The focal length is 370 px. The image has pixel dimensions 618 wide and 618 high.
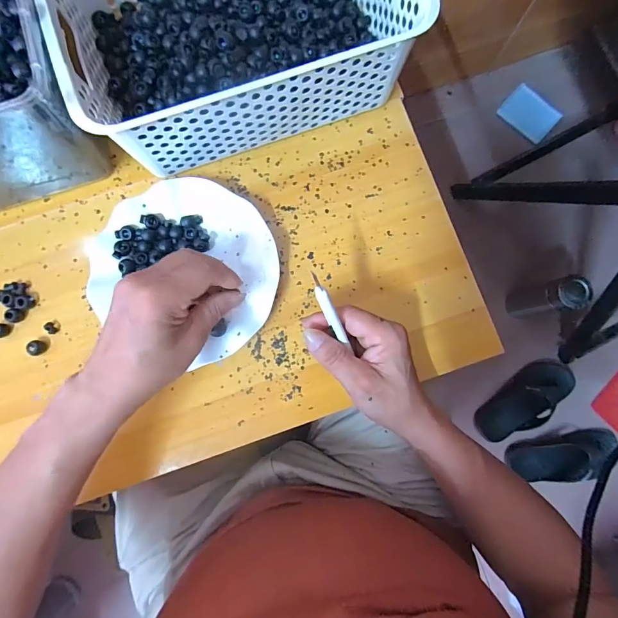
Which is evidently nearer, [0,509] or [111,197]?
[0,509]

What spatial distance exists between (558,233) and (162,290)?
98.3cm

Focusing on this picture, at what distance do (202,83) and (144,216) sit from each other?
13.8cm

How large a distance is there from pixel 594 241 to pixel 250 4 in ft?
3.02

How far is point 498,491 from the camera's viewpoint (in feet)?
1.06

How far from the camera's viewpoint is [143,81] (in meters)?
0.36

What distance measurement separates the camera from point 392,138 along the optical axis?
0.41 metres

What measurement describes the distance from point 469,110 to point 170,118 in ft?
2.94

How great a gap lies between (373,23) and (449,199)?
591 millimetres

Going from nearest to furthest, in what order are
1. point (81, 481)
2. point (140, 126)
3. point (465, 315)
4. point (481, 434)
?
point (81, 481)
point (140, 126)
point (465, 315)
point (481, 434)

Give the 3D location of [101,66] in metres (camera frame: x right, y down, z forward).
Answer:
(-0.210, -0.246, 0.377)

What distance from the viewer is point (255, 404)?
37.5cm

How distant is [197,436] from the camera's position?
1.222ft

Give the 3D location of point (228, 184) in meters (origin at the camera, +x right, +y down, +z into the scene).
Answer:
(-0.087, -0.135, 0.403)

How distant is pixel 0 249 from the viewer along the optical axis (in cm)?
39.8

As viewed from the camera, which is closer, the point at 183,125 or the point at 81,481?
the point at 81,481

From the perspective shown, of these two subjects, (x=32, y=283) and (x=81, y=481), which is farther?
(x=32, y=283)

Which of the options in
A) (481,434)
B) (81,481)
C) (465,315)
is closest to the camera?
(81,481)

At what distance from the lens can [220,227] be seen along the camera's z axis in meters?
0.39

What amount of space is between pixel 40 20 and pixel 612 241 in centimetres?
109.0

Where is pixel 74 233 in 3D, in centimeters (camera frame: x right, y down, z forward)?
(-25.1, -8.0, 39.8)

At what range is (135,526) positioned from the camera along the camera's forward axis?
429mm

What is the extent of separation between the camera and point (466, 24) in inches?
30.57
